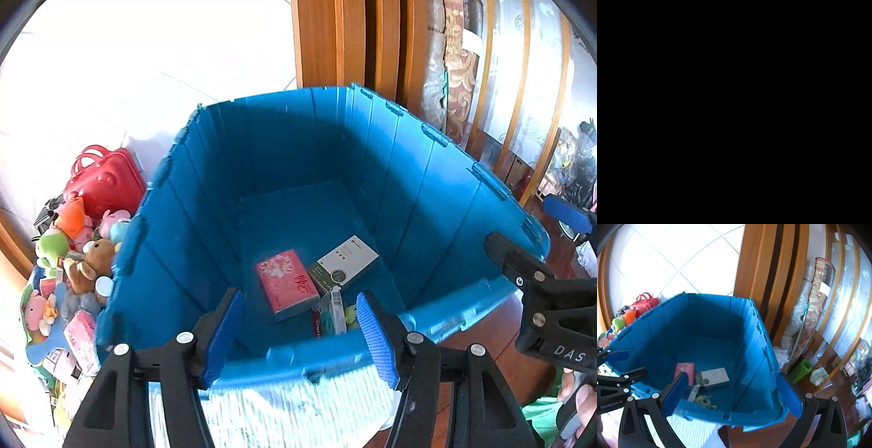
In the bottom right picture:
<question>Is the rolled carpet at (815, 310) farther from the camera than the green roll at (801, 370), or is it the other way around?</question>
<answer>green roll</answer>
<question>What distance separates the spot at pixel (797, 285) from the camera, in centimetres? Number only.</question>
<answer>56.4</answer>
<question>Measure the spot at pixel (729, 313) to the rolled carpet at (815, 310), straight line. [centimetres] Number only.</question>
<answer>72.3</answer>
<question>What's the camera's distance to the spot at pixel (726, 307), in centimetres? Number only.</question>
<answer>54.2</answer>
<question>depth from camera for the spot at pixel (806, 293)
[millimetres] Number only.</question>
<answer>632</answer>
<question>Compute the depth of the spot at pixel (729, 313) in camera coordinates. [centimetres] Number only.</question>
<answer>55.6</answer>
